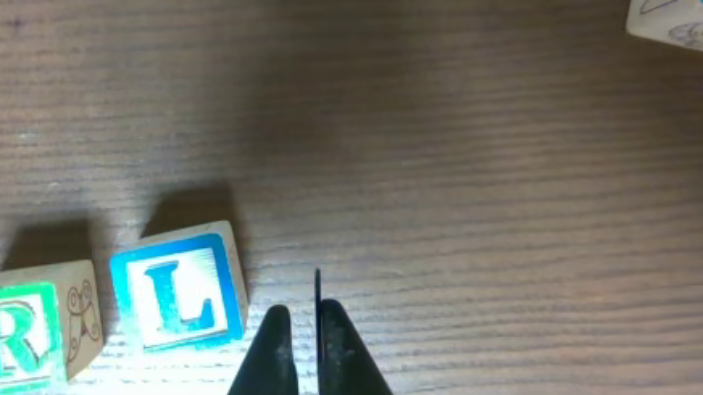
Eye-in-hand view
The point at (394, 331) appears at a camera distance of 17.2 centimetres.
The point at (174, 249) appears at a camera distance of 13.1 centimetres.
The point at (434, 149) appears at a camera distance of 17.2 centimetres.
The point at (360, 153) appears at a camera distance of 16.8 centimetres.
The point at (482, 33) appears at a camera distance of 17.3 centimetres.
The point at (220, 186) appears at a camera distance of 16.2 centimetres.
